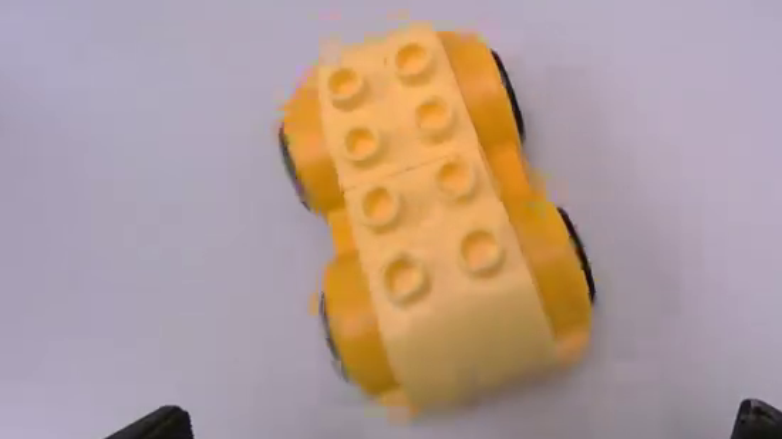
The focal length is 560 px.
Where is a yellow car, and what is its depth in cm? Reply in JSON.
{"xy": [459, 282], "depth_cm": 10.9}
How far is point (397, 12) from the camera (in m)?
0.184
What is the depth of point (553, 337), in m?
0.115
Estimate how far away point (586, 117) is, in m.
0.162
